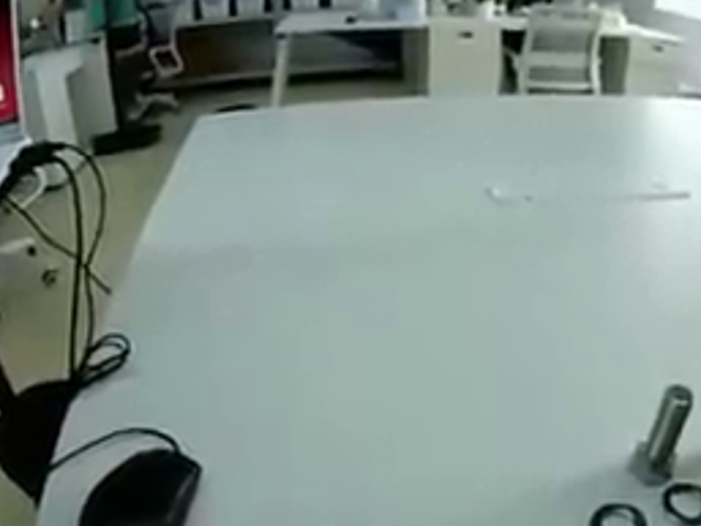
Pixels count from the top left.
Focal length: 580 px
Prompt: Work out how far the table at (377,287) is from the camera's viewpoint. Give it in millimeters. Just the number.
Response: 556

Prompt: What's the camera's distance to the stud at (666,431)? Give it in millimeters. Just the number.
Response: 309

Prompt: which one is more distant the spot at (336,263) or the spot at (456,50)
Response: spot at (456,50)

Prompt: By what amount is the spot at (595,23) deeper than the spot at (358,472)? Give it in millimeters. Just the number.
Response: 2446

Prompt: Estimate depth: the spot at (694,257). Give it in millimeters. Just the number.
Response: 572

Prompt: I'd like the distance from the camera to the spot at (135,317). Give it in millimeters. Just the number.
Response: 543

